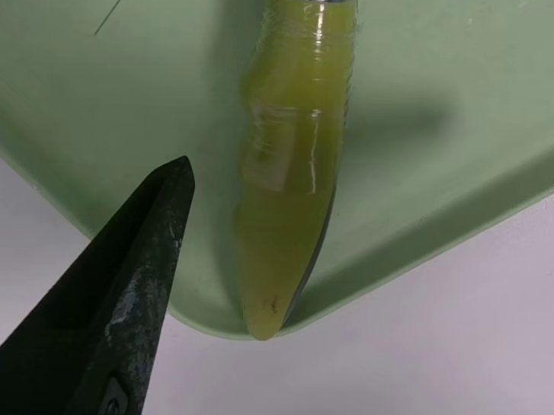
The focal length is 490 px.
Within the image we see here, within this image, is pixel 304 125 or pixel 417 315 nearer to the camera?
pixel 304 125

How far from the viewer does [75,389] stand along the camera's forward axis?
0.228ft

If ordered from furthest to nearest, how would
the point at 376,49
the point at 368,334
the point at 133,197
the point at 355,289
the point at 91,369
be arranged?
1. the point at 368,334
2. the point at 355,289
3. the point at 376,49
4. the point at 133,197
5. the point at 91,369

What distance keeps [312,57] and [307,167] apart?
1.16 inches

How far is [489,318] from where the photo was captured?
0.20 m

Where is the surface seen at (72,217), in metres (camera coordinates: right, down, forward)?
(-0.064, 0.003, 0.164)

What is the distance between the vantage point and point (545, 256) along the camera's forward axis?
179 mm

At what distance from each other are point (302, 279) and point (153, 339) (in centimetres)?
6.1

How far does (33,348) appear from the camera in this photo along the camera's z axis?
7.6 cm

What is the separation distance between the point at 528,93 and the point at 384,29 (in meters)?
0.05

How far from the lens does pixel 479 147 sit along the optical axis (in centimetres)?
15.6

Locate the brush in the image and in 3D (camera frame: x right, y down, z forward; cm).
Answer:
[292, 170], at (0.4, -1.0, 13.1)

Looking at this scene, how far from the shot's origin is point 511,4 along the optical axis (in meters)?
0.14

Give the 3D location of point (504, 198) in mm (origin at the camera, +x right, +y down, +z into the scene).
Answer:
(79, -3, 161)

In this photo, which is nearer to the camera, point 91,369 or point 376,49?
point 91,369

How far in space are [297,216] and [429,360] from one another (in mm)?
110

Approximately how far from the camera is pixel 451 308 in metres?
0.19

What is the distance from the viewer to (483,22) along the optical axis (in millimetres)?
137
